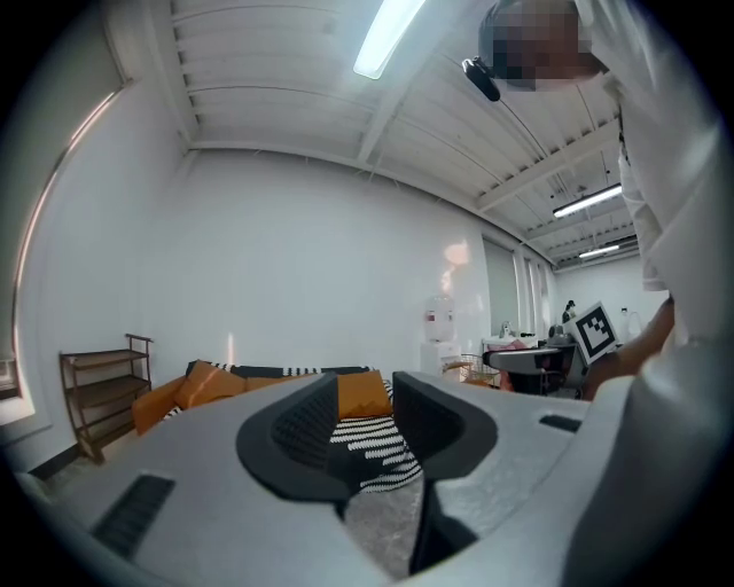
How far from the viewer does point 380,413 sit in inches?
40.44

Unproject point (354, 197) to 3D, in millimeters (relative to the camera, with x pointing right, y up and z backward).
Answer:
(-134, 1047, -1816)

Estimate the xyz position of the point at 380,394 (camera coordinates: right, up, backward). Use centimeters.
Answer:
(9.6, -75.5, -112.7)

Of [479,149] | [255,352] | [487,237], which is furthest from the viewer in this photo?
[487,237]

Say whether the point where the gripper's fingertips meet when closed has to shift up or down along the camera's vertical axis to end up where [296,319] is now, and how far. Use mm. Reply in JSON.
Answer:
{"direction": "down", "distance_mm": 190}

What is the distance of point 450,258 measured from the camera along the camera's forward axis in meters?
2.17

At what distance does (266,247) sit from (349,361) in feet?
4.11

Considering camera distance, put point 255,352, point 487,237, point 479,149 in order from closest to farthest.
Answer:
point 255,352 → point 479,149 → point 487,237

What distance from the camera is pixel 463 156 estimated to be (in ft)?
5.47

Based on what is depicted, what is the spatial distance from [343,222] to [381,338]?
1.22 m

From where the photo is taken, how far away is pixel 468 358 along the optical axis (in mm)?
1872

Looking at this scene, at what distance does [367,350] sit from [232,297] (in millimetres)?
1254

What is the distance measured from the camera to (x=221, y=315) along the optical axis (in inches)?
45.14

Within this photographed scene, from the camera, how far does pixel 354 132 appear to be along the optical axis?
1.49 meters

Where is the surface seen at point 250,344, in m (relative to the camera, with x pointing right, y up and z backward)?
(-0.923, -0.434, -1.191)

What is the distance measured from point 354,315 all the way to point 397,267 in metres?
0.70

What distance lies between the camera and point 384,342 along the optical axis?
1609mm

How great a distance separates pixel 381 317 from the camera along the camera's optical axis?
5.407ft

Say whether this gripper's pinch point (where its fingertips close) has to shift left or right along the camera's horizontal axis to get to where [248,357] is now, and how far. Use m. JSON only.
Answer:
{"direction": "left", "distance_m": 0.946}

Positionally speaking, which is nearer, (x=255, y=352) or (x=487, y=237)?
(x=255, y=352)

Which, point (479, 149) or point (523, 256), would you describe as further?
point (523, 256)

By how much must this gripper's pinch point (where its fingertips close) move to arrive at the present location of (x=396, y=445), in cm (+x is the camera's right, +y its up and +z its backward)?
(14.7, -76.9, -61.4)

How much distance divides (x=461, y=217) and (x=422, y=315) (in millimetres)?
1876

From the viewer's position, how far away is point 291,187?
61.80 inches

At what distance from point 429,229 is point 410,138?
1.14 metres

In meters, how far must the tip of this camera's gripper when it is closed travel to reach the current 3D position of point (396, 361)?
1.66
